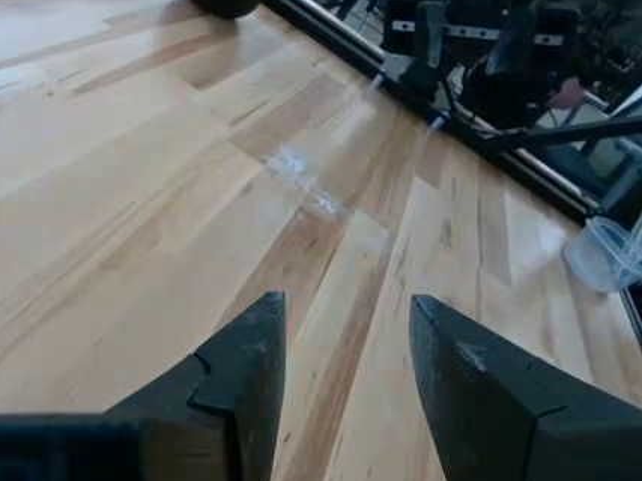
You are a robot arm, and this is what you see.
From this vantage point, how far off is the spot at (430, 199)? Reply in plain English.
The spot at (430, 199) sits 21.1 inches from the camera.

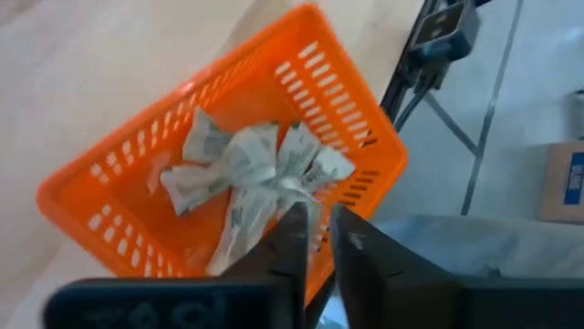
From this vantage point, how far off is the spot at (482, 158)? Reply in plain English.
The spot at (482, 158) sits 74.6 inches from the camera.

